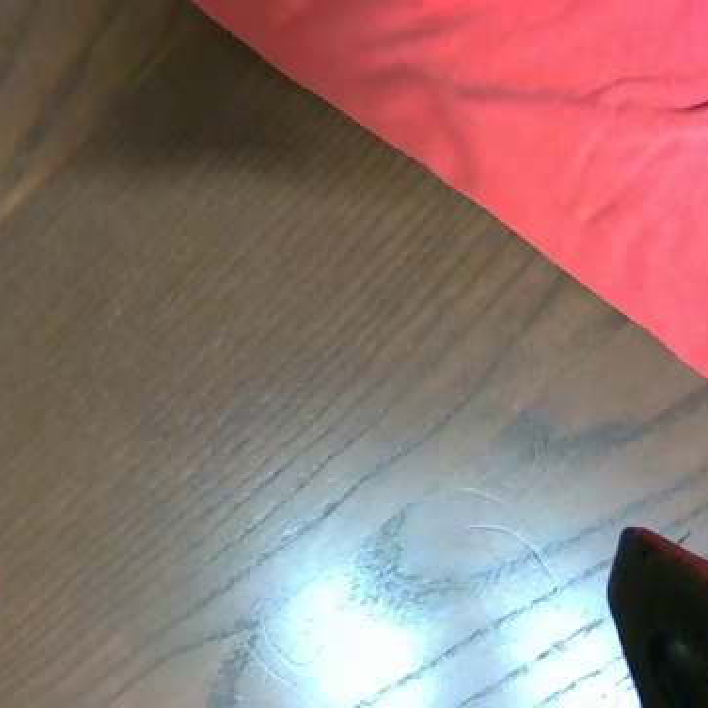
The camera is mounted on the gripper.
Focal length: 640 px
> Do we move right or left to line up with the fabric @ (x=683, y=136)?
Right.
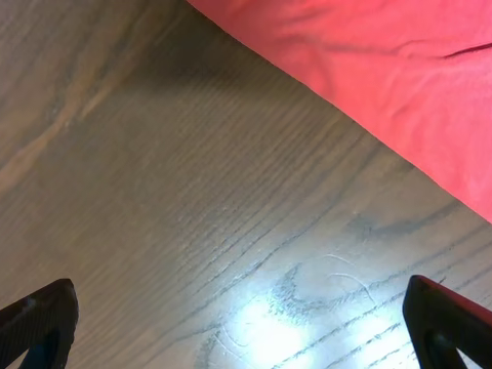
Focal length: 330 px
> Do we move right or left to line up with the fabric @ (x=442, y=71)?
Right.
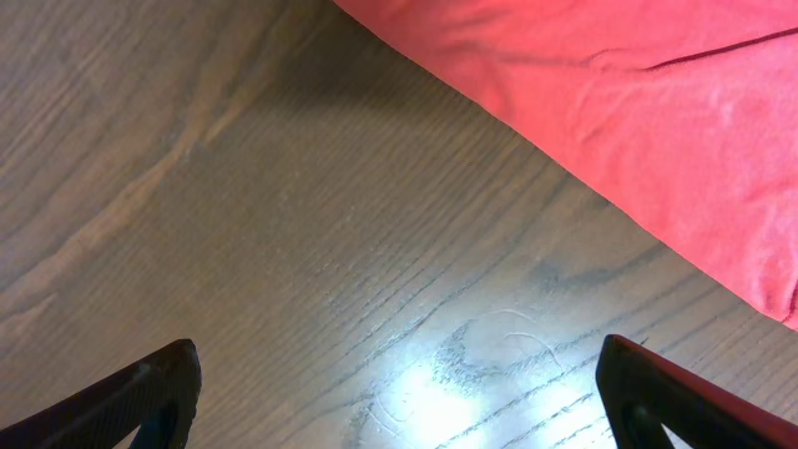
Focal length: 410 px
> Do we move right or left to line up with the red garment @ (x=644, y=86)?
Right.
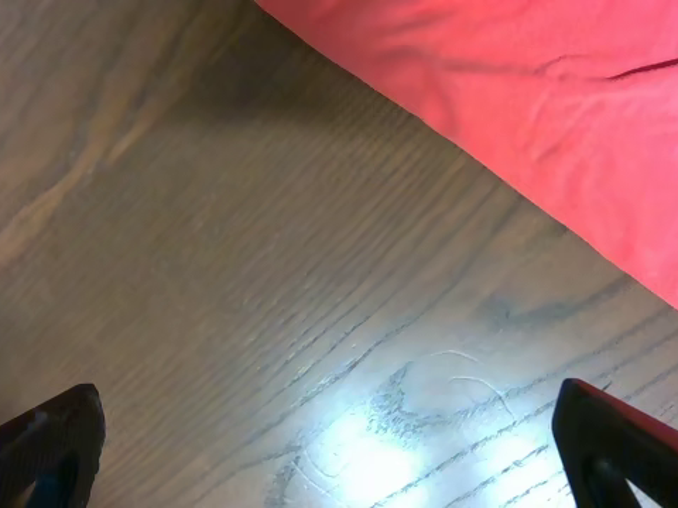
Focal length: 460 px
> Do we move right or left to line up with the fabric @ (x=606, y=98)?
Right.
